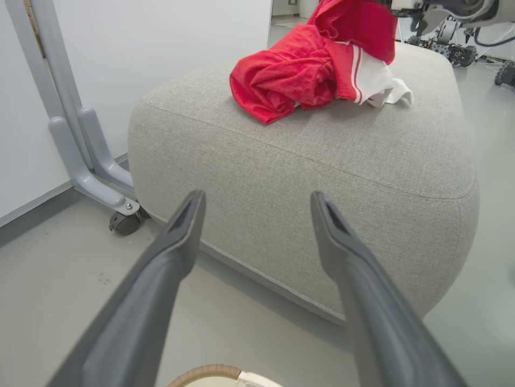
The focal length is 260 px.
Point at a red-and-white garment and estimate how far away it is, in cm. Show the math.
Position in the image: (293, 81)
Edges: (232, 70), (395, 48)
Span in pixels = √((395 − 232)² + (70 − 48)²) = 164 px
Actual span ≈ 22.5 cm
Depth = focal length × actual span ÷ span in pixels = 260 × 22.5 ÷ 164 = 35.7 cm
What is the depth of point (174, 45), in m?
0.82
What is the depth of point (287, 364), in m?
0.47
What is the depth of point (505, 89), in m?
2.32
